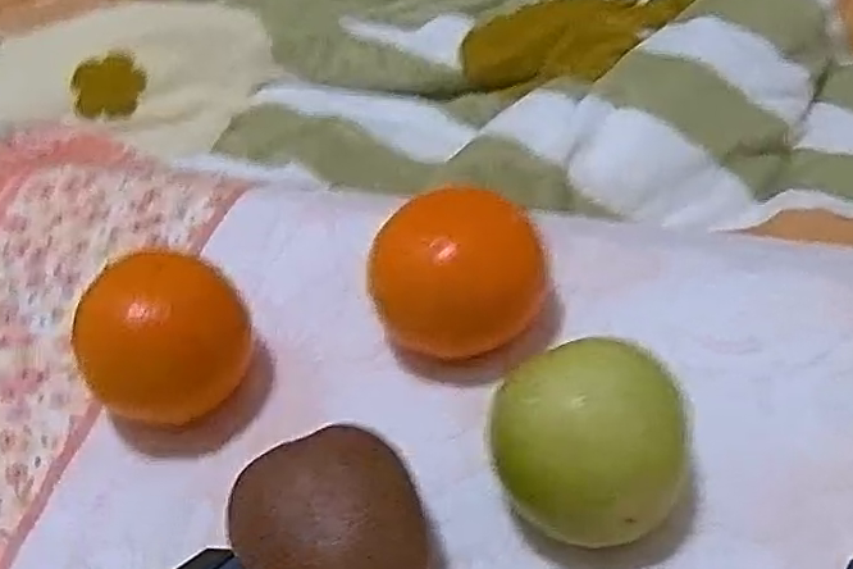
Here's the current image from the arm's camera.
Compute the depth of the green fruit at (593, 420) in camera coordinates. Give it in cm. 23.8
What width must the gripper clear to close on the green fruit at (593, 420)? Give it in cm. 5.1
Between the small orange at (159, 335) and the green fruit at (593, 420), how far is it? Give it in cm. 13.0
